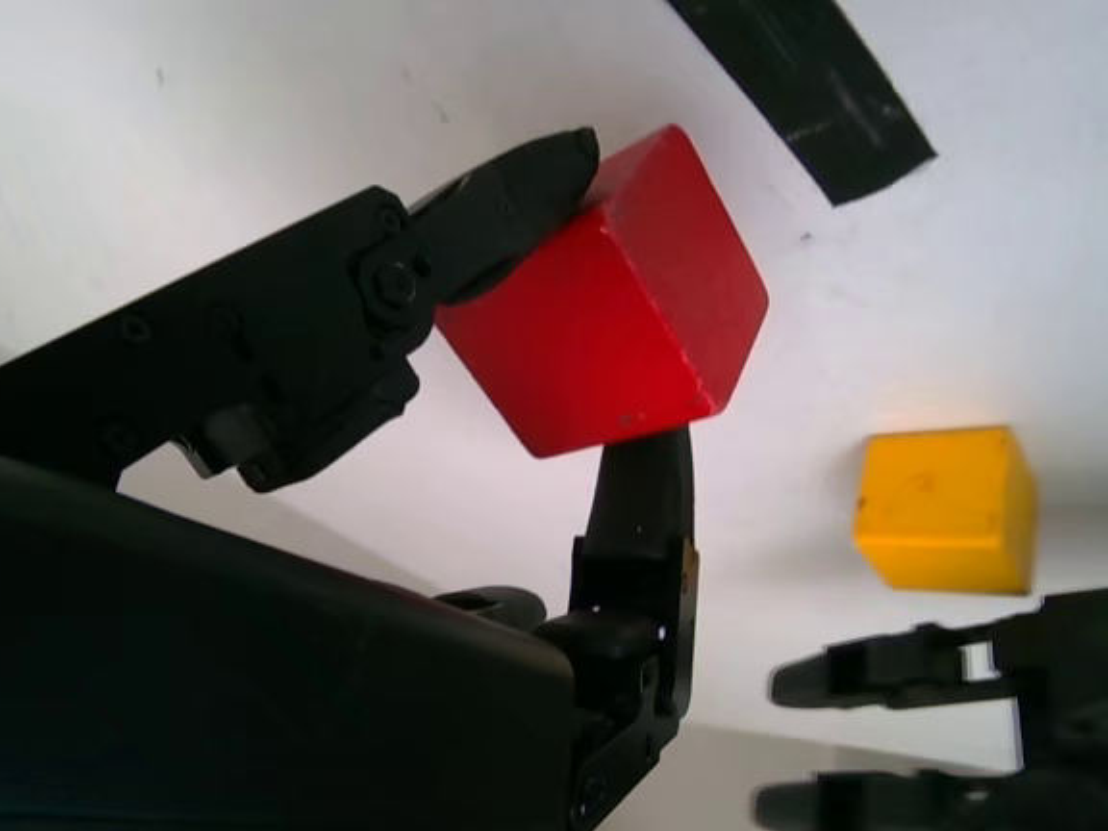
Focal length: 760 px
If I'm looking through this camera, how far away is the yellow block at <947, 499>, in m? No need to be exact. 0.26 meters
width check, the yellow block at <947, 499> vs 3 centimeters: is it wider yes
